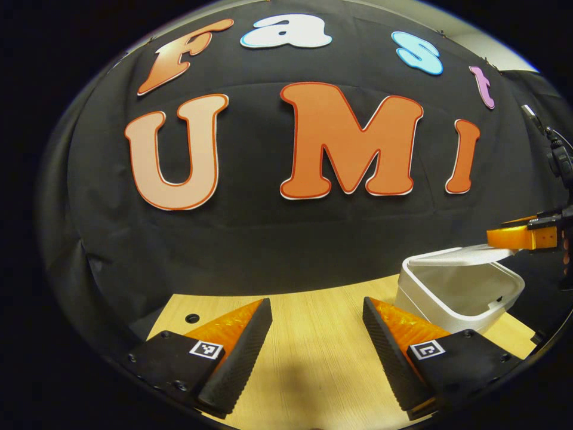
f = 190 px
(1) whether the table seen at (319, 310) is farther from the viewer than the spot at pixel (364, 124)
Solution: Yes.
(2) whether the spot at pixel (330, 98) is farther from the viewer than the spot at pixel (451, 224)
Solution: No.
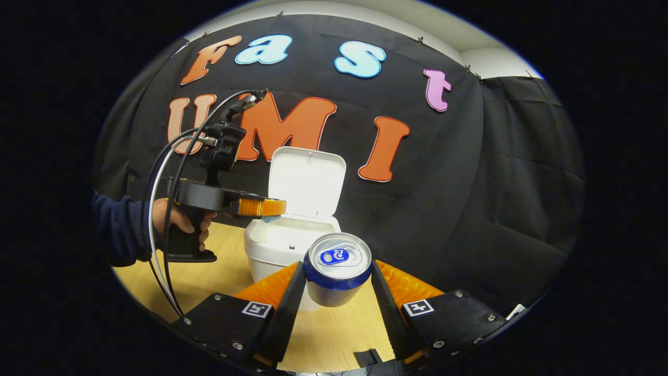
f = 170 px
(3) whether the spot at pixel (269, 143) is farther from the viewer than the blue pop can seen at (337, 269)
Solution: Yes.
(4) whether the spot at pixel (290, 175) is farther from the viewer than the spot at pixel (330, 285)
Solution: Yes.
